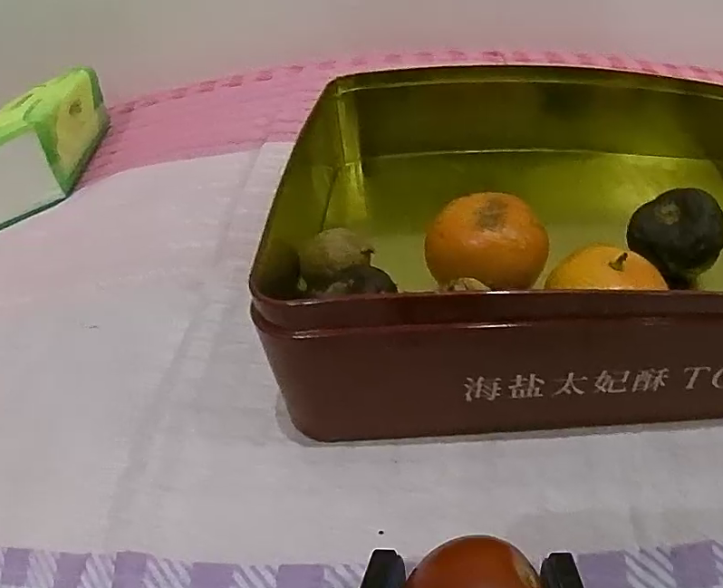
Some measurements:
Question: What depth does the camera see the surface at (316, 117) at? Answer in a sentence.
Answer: The surface at (316, 117) has a depth from the camera of 226 millimetres.

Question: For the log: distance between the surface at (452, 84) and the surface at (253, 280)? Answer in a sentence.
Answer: The surface at (452, 84) and the surface at (253, 280) are 168 millimetres apart.

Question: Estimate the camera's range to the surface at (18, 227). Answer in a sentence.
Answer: The surface at (18, 227) appears at a camera distance of 322 millimetres.

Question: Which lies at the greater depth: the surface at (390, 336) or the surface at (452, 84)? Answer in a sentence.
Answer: Between the surface at (390, 336) and the surface at (452, 84), the more distant from the lens is the surface at (452, 84).

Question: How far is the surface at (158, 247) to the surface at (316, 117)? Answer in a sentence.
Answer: The surface at (316, 117) lies at a distance from the surface at (158, 247) of about 96 millimetres.

